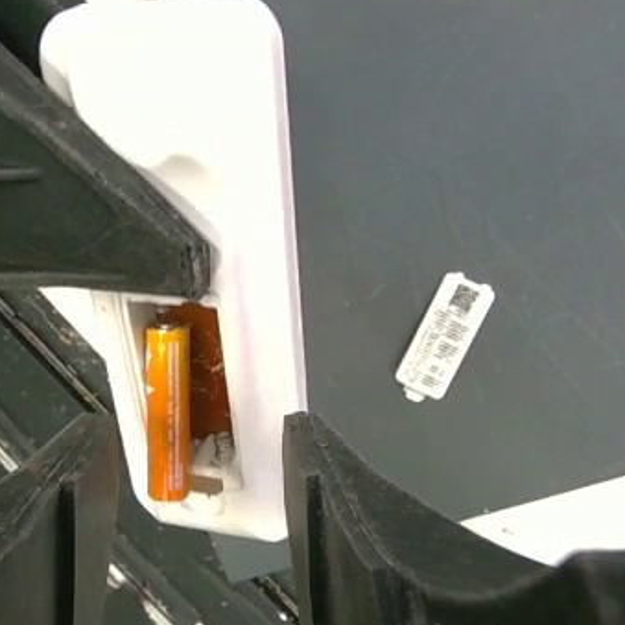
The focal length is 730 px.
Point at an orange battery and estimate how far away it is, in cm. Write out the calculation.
Location: (170, 341)
Edges: (168, 325), (168, 500)
Apparent span = 500 - 325 = 175 px
Actual span: about 4.3 cm
Depth = focal length * actual span / apparent span = 730 * 4.3 / 175 = 17.9 cm
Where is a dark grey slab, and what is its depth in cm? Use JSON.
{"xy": [554, 80], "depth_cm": 30.7}
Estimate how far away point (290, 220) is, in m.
0.149
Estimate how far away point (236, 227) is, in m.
0.144
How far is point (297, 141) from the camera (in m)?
0.336
